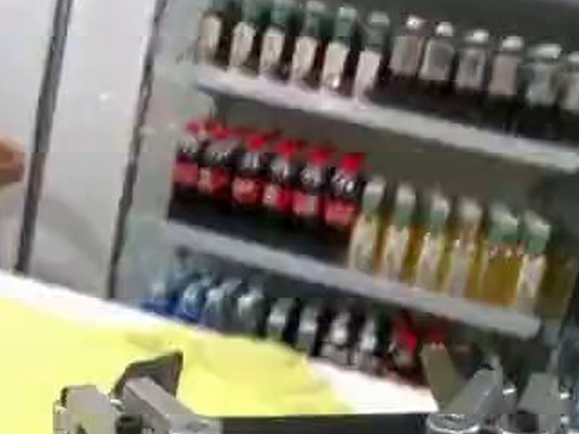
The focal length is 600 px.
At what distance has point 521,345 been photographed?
53.72 inches

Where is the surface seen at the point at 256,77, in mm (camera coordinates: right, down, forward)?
(-72, -308, 1344)

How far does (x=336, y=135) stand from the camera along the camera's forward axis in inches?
65.10

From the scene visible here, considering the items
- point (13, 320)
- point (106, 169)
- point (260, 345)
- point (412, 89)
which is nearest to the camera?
point (13, 320)

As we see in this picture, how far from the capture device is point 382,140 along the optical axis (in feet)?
5.381

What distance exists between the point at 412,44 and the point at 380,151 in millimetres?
403

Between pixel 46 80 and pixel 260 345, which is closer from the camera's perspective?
pixel 260 345

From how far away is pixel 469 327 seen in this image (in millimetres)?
1461

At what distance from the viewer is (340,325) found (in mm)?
1412

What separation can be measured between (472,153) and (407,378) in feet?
2.090

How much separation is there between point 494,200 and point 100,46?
1.328m

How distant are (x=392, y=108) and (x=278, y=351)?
83.9cm

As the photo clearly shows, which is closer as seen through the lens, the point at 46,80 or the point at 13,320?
the point at 13,320

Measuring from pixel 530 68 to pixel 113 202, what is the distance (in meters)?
1.365

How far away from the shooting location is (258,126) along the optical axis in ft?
5.521

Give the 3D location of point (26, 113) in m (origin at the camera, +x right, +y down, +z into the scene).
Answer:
(-0.898, -0.352, 2.058)

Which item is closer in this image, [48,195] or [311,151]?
[311,151]

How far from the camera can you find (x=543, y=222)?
1.314 meters

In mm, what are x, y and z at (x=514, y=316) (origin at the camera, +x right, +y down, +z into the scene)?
(480, 213, 1272)

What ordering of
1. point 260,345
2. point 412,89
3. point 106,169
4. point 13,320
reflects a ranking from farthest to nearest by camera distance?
1. point 106,169
2. point 412,89
3. point 260,345
4. point 13,320

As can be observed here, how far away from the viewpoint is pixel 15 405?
1.371 feet

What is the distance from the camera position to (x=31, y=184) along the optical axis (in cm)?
206.5

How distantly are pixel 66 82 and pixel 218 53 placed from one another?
87.5cm
